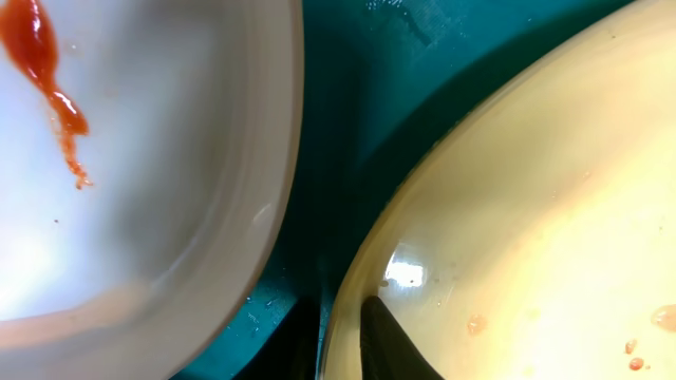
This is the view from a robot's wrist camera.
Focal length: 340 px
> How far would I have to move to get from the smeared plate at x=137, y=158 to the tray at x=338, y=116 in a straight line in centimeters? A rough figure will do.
4
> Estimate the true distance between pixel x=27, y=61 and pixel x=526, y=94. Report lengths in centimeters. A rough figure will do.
11
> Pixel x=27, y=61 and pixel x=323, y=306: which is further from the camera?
pixel x=323, y=306
